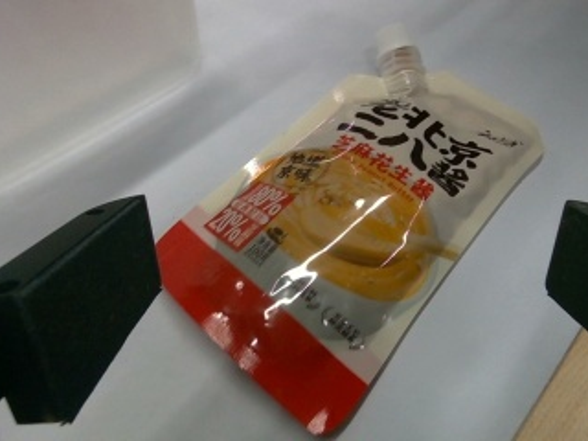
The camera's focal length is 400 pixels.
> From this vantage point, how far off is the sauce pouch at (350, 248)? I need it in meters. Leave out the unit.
0.136
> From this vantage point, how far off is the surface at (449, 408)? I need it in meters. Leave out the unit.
0.123
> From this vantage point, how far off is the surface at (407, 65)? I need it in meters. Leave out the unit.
0.185
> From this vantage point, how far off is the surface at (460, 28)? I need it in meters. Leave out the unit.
0.224
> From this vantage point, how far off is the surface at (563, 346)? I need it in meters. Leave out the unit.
0.131
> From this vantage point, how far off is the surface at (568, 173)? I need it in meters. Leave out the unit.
0.168
